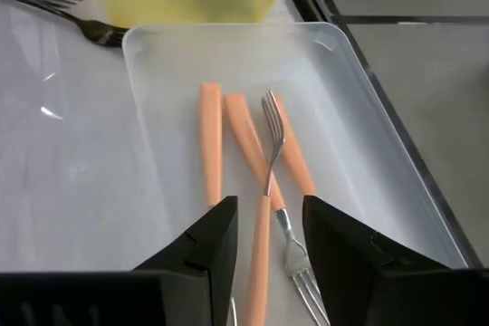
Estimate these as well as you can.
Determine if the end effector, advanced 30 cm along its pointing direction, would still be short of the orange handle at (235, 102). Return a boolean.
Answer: false
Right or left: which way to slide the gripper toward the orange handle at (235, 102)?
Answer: Hmm, left.
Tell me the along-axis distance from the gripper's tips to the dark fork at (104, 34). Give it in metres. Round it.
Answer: Around 0.19 m to go.
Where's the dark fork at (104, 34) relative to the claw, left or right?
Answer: That's left.
